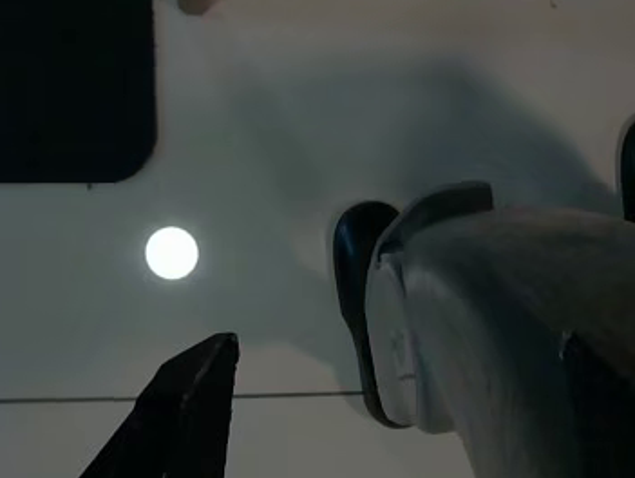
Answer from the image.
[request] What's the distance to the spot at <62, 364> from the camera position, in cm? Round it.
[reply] 57
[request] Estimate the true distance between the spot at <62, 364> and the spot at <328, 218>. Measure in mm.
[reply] 243
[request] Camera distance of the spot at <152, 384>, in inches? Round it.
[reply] 4
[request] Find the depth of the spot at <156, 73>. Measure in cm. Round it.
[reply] 56
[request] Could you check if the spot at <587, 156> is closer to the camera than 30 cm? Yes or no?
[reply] no
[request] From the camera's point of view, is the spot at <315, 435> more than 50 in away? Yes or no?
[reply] no
